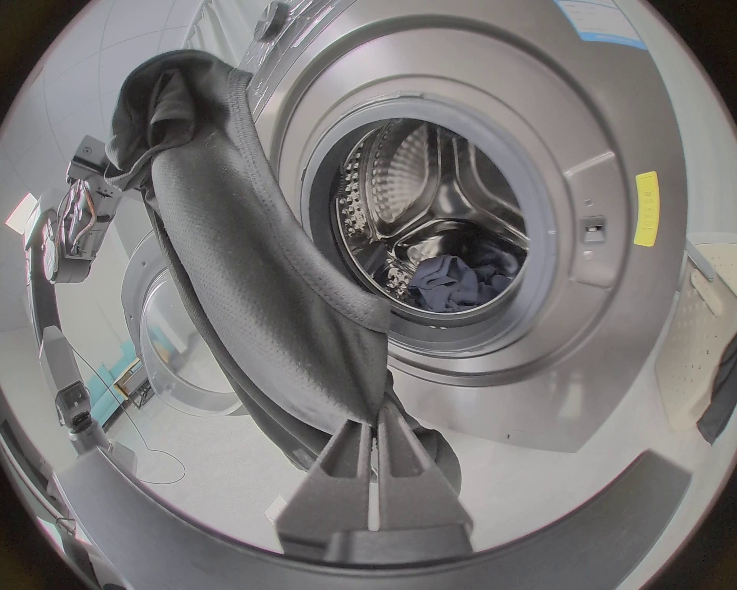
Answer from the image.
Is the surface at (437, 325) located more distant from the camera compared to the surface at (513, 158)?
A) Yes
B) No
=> A)
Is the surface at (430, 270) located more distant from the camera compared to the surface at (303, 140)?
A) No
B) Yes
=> B)
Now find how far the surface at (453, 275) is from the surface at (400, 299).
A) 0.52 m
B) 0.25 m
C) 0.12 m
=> C)
